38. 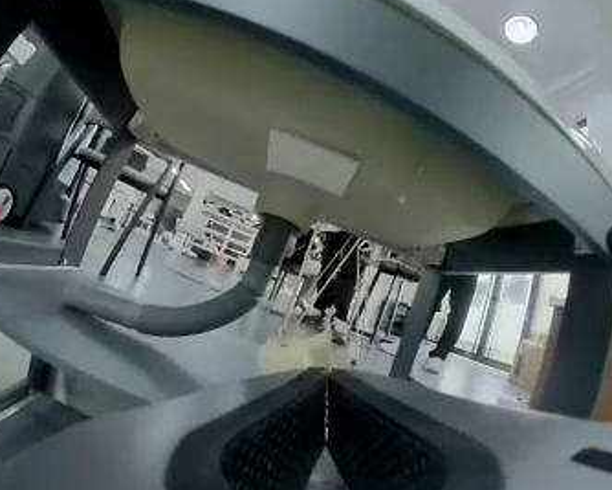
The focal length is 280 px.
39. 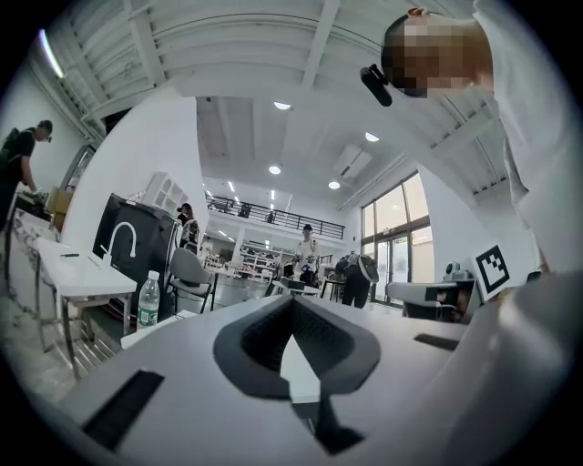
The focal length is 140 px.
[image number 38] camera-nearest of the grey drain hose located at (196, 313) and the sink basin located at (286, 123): The sink basin.
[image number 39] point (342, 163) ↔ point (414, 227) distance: 332.3 centimeters.
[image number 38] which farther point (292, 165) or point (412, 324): Point (412, 324).
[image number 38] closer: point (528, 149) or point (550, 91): Point (528, 149).
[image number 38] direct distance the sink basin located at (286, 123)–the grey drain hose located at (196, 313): 20.9 centimeters.
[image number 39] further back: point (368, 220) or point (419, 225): Point (368, 220).
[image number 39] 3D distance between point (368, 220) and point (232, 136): 673.8 centimeters.
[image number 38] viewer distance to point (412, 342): 51.6 centimeters.
